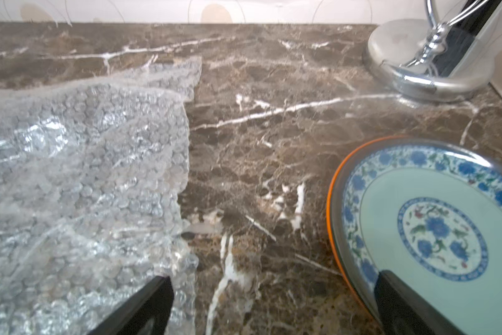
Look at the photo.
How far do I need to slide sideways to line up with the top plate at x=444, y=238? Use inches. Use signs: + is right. +4.5
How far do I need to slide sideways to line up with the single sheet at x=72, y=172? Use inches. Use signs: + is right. -7.3
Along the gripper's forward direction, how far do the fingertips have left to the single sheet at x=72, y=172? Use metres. 0.105
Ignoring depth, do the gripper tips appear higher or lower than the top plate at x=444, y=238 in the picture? lower
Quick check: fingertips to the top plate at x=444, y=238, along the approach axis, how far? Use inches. 1.7
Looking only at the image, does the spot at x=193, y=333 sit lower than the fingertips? yes
